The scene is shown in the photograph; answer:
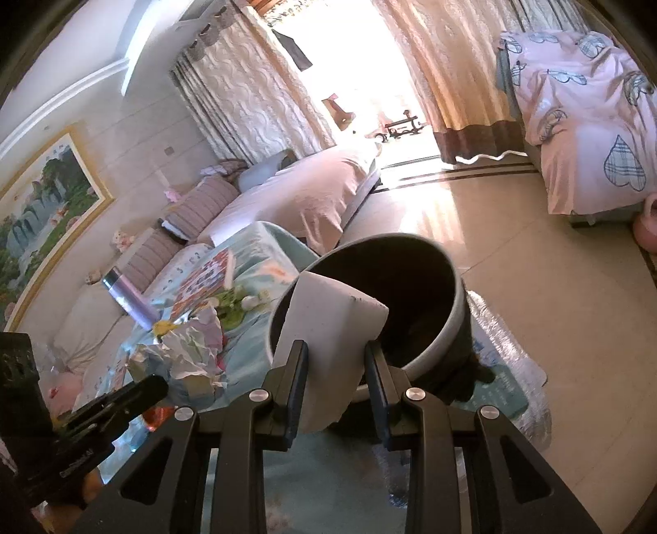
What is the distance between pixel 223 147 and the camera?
7.431 feet

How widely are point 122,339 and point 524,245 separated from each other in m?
2.12

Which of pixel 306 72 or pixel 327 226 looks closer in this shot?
pixel 327 226

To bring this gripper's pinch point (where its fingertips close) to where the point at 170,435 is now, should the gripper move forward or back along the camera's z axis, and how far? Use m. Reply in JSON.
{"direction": "back", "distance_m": 0.075}

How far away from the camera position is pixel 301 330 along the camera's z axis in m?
0.13

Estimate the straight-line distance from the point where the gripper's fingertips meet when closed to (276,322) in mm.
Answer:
150

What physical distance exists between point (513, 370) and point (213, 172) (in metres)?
2.67

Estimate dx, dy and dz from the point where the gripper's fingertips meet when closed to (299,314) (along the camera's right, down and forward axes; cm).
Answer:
(-1.9, -2.0, 0.1)

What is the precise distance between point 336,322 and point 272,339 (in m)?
0.15

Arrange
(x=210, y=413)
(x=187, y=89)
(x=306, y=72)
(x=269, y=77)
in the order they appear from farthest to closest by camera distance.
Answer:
1. (x=306, y=72)
2. (x=187, y=89)
3. (x=269, y=77)
4. (x=210, y=413)

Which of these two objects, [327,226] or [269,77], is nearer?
[327,226]

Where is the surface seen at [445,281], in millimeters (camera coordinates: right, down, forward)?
(108, 0, 228)

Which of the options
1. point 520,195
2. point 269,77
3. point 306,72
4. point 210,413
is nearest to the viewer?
point 210,413

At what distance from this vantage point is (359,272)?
0.32 m

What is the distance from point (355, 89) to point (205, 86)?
177.1 cm

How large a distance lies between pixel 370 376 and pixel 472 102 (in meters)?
1.80

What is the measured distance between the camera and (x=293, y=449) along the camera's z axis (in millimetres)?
171

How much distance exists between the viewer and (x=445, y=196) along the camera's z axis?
1.24 metres

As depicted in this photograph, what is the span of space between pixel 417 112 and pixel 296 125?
159.5 centimetres

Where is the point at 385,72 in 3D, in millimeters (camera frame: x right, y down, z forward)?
(602, -2413, 2135)

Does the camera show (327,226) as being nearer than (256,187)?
Yes

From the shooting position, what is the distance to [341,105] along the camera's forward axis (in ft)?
8.85

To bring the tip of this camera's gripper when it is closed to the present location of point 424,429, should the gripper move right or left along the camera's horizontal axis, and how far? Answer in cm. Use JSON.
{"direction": "right", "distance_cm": 2.6}

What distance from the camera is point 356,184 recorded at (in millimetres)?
1397

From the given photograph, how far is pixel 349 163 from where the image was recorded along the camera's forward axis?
1.38 meters

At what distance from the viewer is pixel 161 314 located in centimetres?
55.5

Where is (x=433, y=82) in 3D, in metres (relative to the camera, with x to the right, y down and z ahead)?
(0.624, -1.249, 1.123)
